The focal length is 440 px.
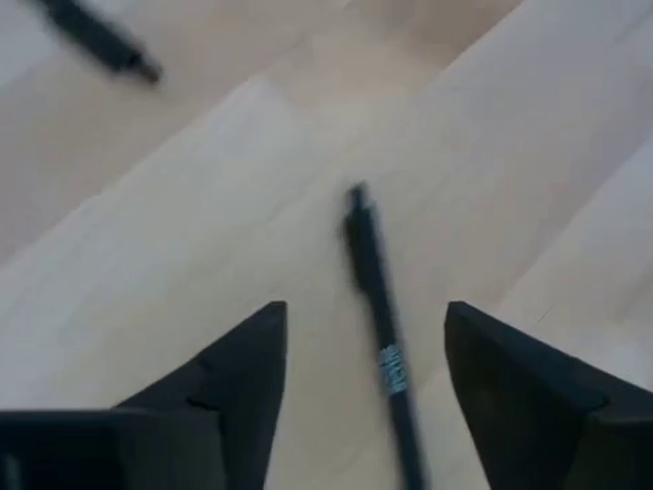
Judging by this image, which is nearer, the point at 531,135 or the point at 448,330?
the point at 448,330

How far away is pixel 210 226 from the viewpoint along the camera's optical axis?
0.167 m

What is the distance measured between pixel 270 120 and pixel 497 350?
13.2 cm

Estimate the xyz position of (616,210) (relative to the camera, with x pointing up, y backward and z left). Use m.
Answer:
(0.017, -0.217, -0.144)

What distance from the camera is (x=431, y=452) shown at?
180 mm

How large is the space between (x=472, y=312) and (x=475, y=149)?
0.124 meters

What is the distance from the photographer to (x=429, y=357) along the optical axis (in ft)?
0.605

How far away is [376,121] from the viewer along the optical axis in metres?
0.189

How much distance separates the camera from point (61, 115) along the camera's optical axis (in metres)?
0.158

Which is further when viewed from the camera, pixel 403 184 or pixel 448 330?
pixel 403 184

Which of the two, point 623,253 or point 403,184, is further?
point 623,253

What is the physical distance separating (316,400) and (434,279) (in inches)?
2.76

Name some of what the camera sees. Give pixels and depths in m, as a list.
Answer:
- pen (382, 328): 0.177 m

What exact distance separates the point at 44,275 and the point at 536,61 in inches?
9.13

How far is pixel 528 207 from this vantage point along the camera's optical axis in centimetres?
20.4

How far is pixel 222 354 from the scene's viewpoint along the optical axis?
0.249 ft

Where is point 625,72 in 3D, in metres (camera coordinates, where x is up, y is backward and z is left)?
(0.089, -0.228, -0.155)

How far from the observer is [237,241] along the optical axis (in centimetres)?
16.9
